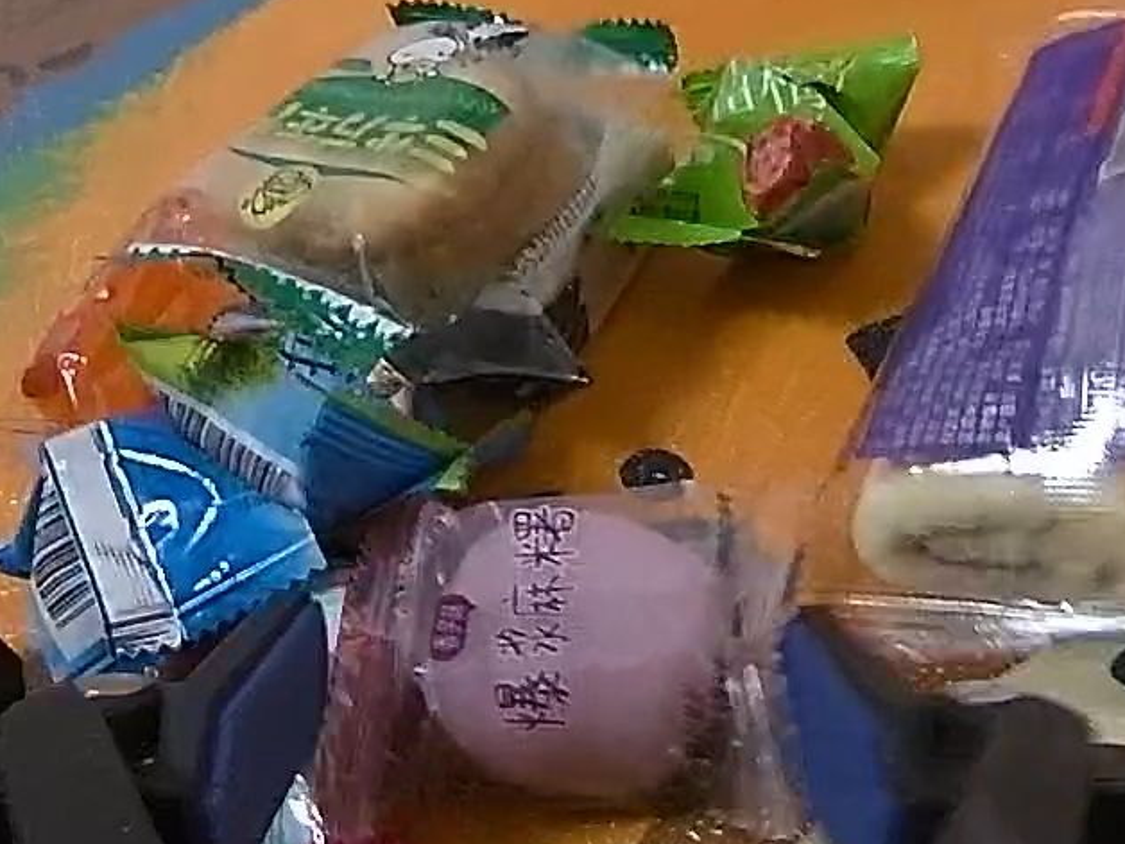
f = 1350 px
### Which of the purple wafer pack or the pink round snack could be slid right, as the camera sees it, without getting any closer to the other?
The purple wafer pack.

### When shrinking the frame from the right edge only, which survives the crop longest, the pink round snack or the purple wafer pack?
The pink round snack.

### Should someone behind the camera, looking the same way, grab the green snack bag at (798, 128) with their right or left hand if they want to reach across their body?
Left.

